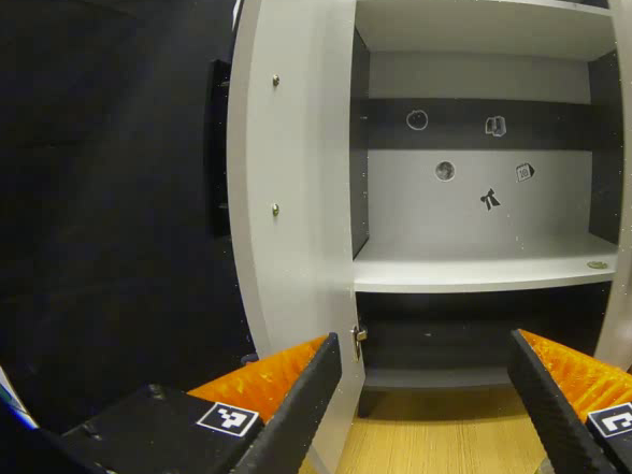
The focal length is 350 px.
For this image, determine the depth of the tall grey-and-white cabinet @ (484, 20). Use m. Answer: 0.406 m
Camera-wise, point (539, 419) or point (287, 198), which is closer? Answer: point (539, 419)
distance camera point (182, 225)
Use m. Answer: 0.986 m
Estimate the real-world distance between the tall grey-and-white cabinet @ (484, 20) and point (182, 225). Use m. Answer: 0.944 m
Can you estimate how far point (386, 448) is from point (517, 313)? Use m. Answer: 0.469 m
